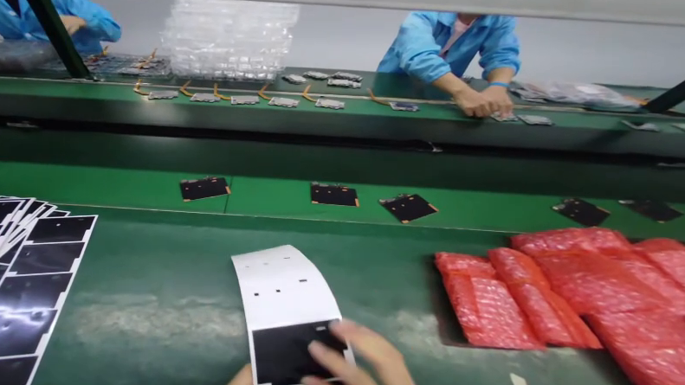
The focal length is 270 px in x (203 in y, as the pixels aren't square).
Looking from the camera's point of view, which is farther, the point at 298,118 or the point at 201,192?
the point at 298,118

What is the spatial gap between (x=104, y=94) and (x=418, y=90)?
124.6 centimetres

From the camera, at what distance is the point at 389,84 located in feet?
4.278

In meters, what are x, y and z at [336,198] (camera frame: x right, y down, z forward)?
(-0.015, 0.016, 0.576)

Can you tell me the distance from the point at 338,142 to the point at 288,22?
1.554ft

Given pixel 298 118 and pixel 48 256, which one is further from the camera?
pixel 298 118

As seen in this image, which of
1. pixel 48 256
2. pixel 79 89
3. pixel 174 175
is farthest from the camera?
pixel 79 89

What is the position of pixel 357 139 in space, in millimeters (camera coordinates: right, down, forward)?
(40, -202, 821)

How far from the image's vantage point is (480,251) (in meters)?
0.555

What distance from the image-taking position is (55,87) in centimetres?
60.5

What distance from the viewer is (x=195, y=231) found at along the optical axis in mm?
421

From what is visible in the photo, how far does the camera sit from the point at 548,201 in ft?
2.509

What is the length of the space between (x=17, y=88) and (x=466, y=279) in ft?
4.257

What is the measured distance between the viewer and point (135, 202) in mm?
427

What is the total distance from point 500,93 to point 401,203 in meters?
0.760

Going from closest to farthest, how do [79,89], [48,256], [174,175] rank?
[48,256] → [174,175] → [79,89]

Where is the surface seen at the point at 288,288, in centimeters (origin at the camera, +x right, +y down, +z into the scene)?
(-6.3, 14.7, 32.2)

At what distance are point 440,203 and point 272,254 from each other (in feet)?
1.323

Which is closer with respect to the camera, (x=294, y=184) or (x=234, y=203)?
(x=234, y=203)

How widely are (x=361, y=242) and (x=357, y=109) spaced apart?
60.2cm

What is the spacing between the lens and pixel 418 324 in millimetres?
455

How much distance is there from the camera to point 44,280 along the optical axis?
0.303m

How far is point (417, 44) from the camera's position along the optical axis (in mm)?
990
